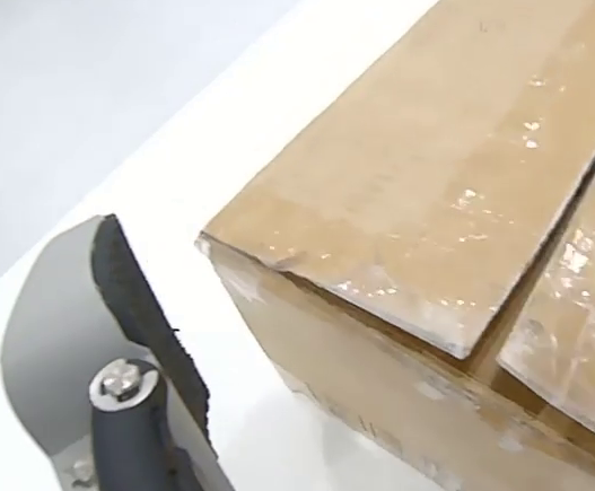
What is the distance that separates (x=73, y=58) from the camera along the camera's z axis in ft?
5.901

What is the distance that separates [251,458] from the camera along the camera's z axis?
32.7cm

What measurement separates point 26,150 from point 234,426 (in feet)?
4.772

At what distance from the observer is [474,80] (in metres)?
0.228

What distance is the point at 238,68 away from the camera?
543 millimetres

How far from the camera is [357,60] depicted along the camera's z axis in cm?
52.2

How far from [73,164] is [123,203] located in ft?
3.783

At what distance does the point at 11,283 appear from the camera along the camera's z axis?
43.2 centimetres

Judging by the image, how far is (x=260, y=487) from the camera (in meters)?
0.316

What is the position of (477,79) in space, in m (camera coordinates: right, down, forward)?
(0.078, -0.074, 0.229)

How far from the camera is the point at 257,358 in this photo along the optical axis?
1.193ft

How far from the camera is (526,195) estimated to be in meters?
0.179

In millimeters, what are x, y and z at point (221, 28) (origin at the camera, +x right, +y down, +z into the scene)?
(-236, -682, 1770)

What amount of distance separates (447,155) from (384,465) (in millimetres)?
191

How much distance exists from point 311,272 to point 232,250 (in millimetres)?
36

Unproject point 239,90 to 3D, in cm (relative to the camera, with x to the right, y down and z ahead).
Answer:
(-5.3, -14.4, 52.3)
